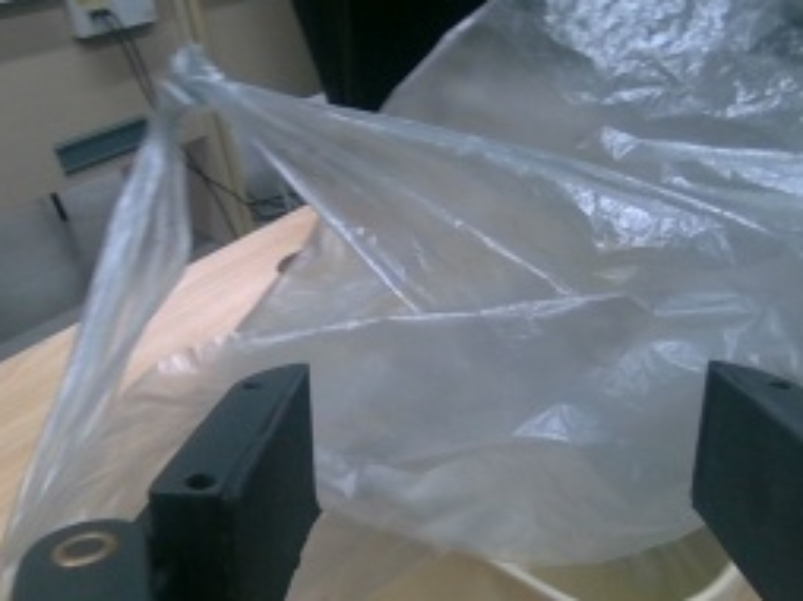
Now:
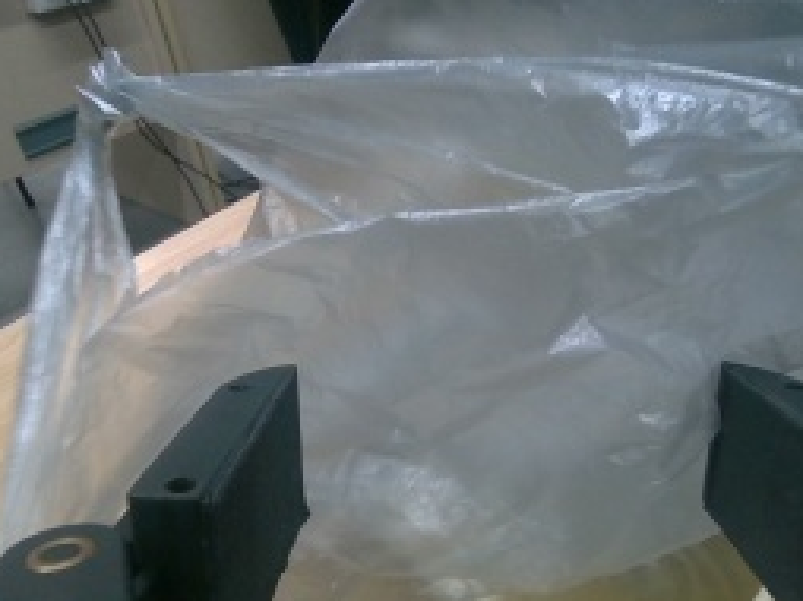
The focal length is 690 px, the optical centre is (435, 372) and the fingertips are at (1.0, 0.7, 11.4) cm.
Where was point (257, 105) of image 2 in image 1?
[313, 135]
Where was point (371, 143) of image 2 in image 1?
[399, 194]
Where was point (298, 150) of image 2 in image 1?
[340, 182]
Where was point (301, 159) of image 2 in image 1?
[341, 190]
